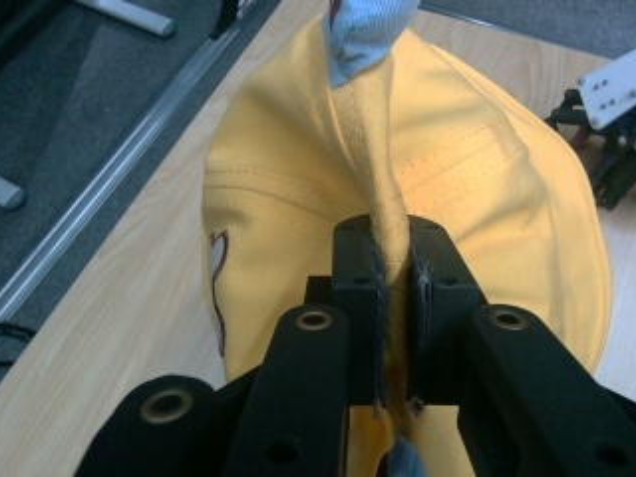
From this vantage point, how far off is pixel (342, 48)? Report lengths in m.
0.100
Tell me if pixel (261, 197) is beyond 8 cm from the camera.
Yep
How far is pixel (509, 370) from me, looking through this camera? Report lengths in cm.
5.9
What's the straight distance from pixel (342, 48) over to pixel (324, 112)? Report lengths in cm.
1.5
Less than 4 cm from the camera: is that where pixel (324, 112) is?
Nope
